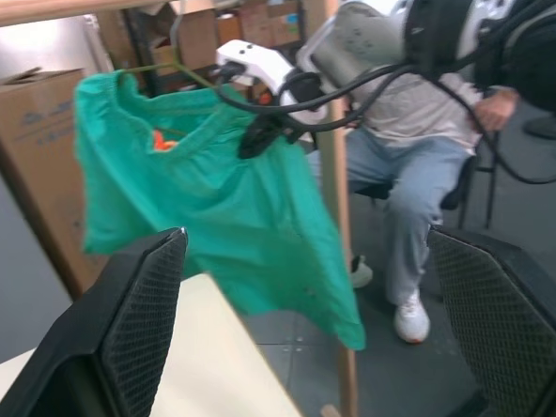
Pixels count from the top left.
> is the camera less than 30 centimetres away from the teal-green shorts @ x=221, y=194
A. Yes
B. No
B. No
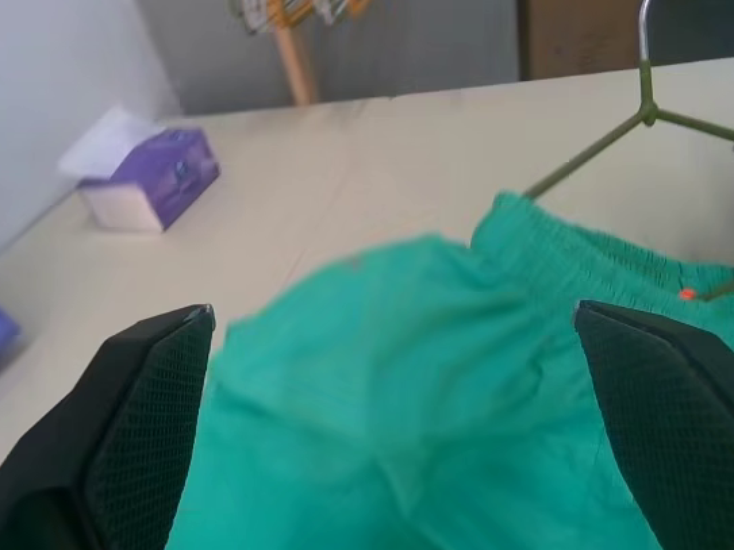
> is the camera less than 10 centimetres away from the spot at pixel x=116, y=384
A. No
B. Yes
B. Yes
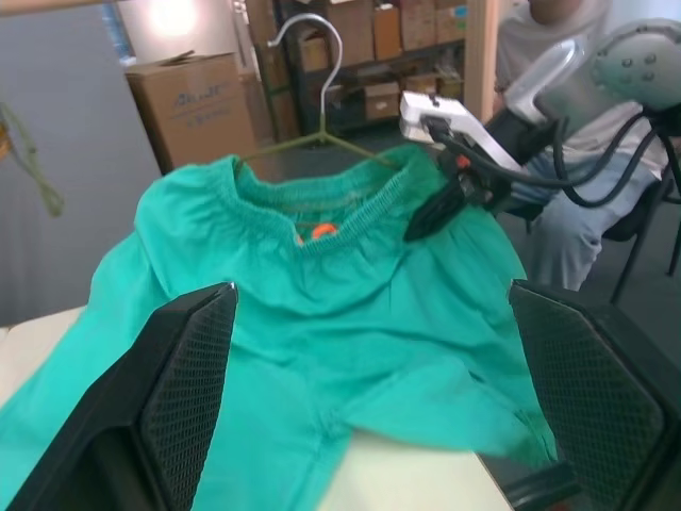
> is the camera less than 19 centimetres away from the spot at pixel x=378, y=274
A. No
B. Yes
A. No
